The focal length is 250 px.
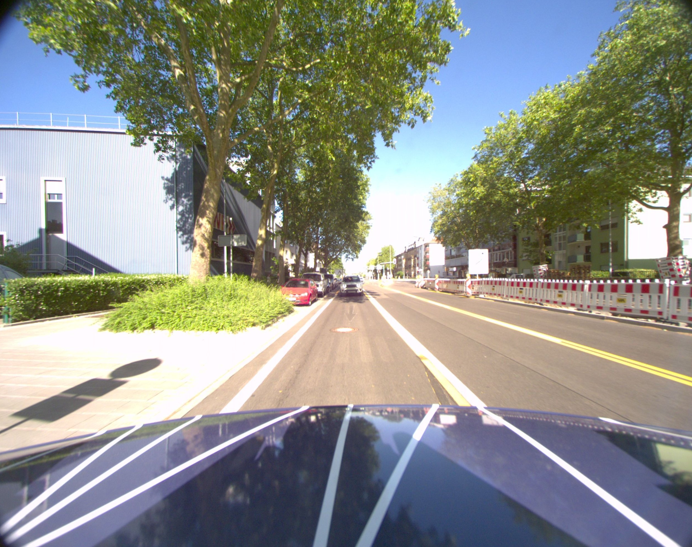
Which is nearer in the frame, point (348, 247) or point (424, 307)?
point (424, 307)

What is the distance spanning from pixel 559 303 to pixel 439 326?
5377 millimetres

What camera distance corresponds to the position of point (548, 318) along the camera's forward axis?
340 inches

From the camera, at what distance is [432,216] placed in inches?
2049

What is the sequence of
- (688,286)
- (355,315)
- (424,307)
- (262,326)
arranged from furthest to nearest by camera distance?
(688,286) > (424,307) > (355,315) > (262,326)

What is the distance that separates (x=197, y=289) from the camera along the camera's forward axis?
786 cm

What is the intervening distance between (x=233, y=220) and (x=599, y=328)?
91.8 ft

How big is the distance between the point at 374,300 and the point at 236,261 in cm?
1720

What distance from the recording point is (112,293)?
9.83 metres

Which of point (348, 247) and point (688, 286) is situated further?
point (348, 247)

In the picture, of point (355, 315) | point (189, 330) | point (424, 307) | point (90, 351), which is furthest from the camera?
point (424, 307)

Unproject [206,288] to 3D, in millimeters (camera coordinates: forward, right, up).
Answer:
(7981, -4360, -488)

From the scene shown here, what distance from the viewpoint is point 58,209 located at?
1911 cm

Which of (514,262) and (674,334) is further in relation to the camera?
(514,262)

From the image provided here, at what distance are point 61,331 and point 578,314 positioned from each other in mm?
16161

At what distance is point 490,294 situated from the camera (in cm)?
1407

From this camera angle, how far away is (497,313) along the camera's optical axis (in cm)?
1003

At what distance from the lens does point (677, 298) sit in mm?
5926

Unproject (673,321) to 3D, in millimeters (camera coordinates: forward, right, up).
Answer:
(5993, 8001, -1167)

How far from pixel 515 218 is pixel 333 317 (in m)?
36.7

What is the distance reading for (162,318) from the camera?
666cm

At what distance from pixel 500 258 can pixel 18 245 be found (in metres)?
64.3

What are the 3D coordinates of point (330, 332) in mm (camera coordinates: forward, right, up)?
(7761, -466, -1810)
